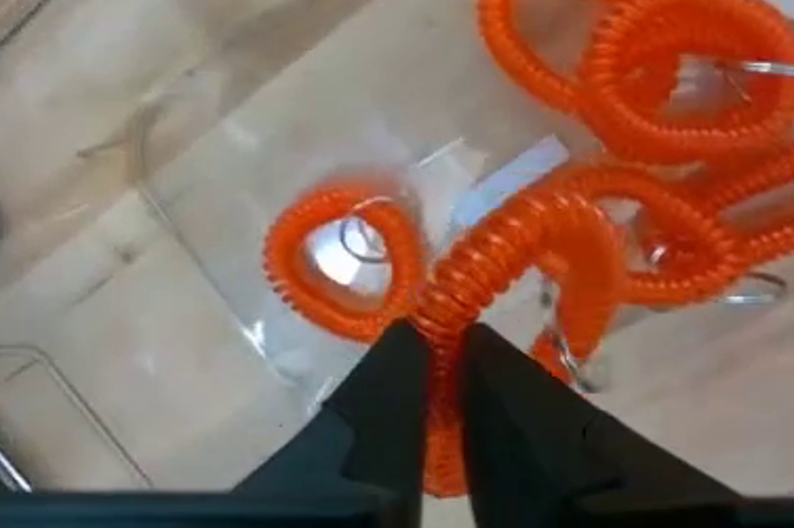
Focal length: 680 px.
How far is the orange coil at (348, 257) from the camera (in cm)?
22.8
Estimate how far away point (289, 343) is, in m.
0.237
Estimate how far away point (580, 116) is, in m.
0.179
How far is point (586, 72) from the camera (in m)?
0.169
